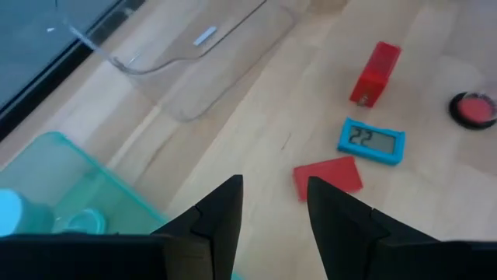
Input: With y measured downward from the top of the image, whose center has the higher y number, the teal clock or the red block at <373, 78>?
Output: the teal clock
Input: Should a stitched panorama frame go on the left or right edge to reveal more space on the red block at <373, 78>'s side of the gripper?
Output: right
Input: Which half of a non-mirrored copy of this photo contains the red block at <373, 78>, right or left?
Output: right
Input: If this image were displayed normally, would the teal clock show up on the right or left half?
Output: right
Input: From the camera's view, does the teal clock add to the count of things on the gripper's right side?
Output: yes
